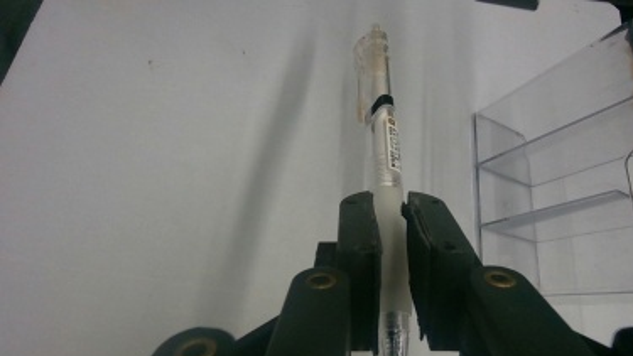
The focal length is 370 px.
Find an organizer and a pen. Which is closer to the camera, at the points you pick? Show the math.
Organizer: pixel (595, 156), depth ~ 16.8 cm
Pen: pixel (377, 108), depth ~ 11.6 cm
Comparison: 11.6 < 16.8
Answer: pen
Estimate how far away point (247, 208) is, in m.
0.158
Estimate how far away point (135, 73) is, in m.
0.149
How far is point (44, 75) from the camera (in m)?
0.133
